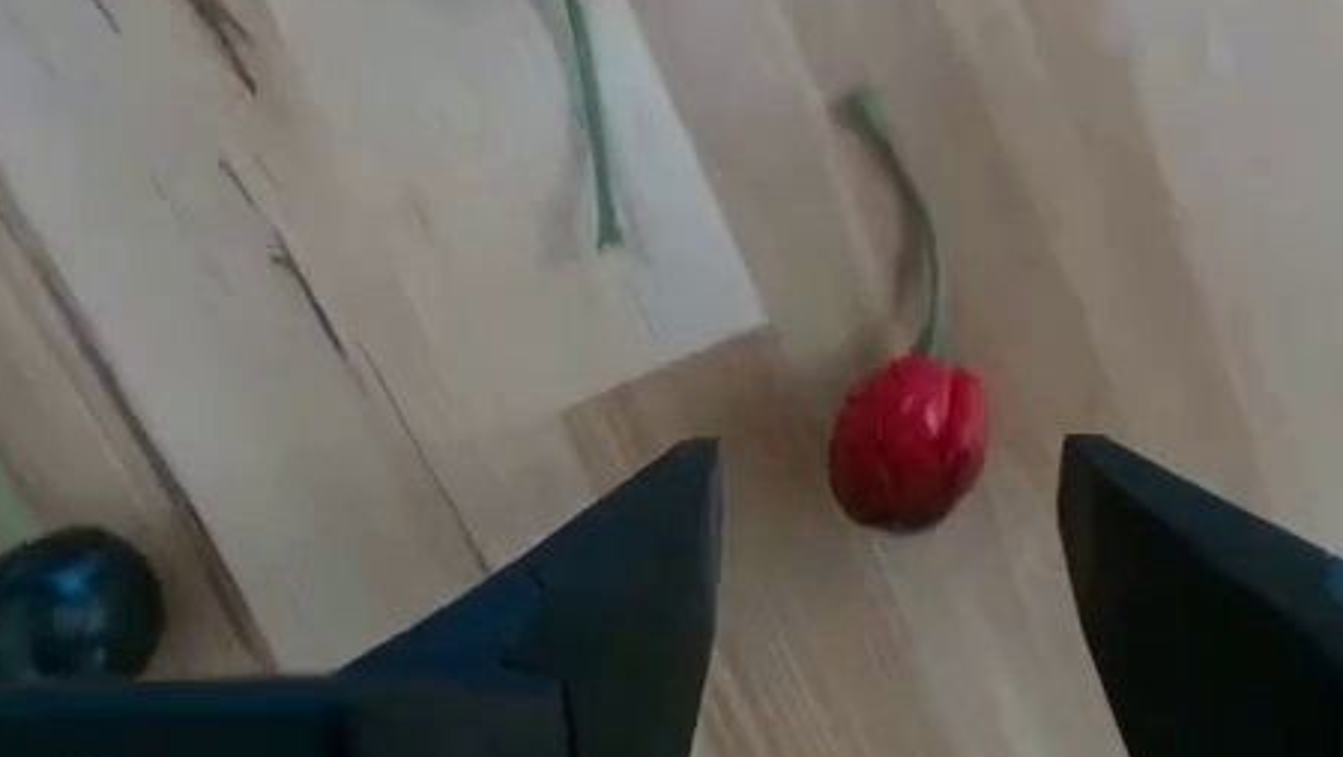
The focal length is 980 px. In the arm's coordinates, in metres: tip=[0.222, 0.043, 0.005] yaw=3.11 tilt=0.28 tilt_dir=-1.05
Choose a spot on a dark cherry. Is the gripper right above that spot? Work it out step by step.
Dark cherry: pixel (58, 617)
Spot straight below the gripper: (905, 462)
Offset right in the picture ~ -0.107 m
Offset up in the picture ~ -0.023 m
Picture right, in the arm's axes = (cos(yaw), sin(yaw)) = (cos(3.11), sin(3.11)) = (-1.000, 0.032)
Picture up, in the arm's axes = (-sin(yaw), cos(yaw)) = (-0.032, -1.000)
Move = offset right * picture right + offset up * picture up = -0.107 * (-1.000, 0.032) + (-0.023) * (-0.032, -1.000) = (0.108, 0.020) m
Goal = tip + move = (0.222, 0.043) + (0.108, 0.020) = (0.330, 0.063) m
Distance to move = sqrt(0.108**2 + 0.020**2) = 0.110 m
Lined up (within 0.02 m)? 0.110 >= 0.02, so no
